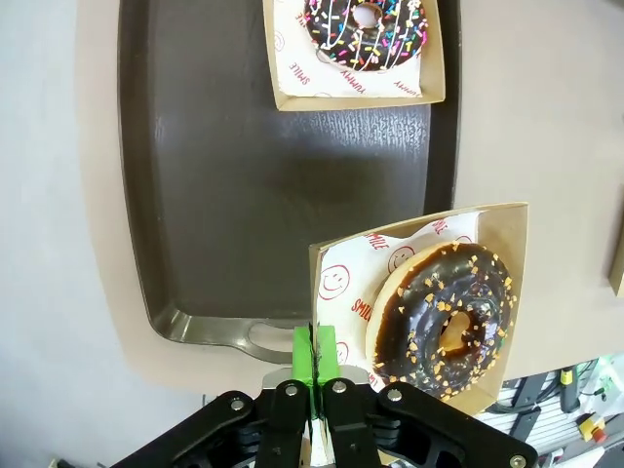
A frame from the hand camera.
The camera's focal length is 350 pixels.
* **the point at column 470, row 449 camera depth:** 2.8 inches.
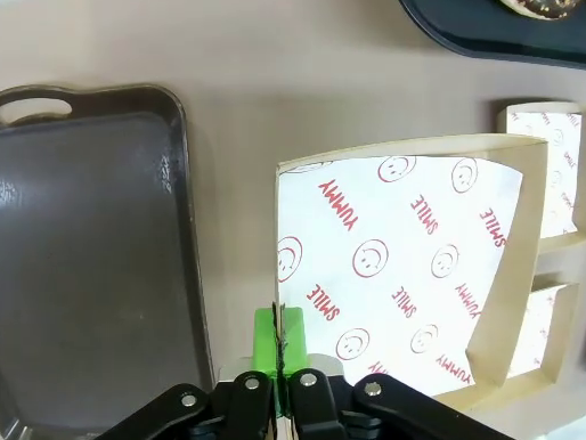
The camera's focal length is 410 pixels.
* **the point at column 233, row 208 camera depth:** 13.8 inches.
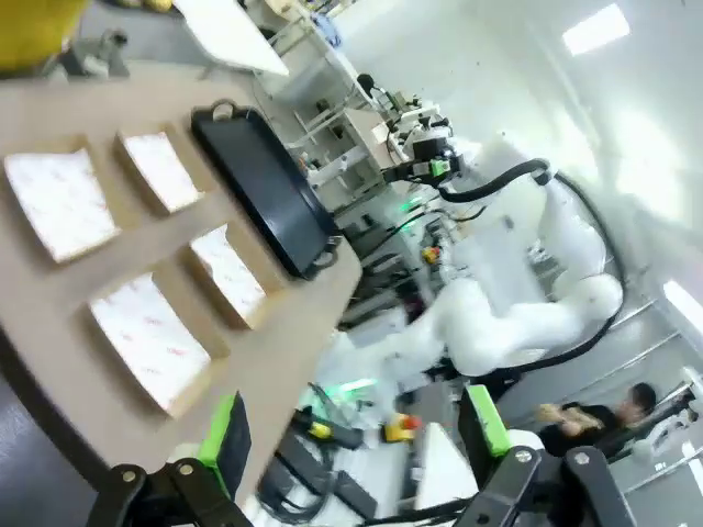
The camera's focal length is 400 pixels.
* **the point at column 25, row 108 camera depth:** 13.5 inches.
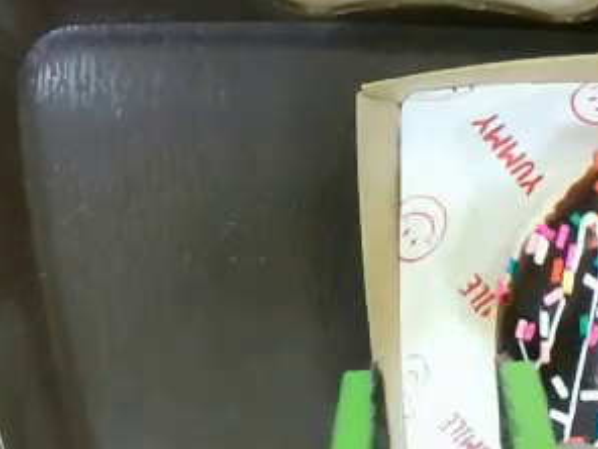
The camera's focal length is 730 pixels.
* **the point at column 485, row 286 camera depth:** 7.6 inches.
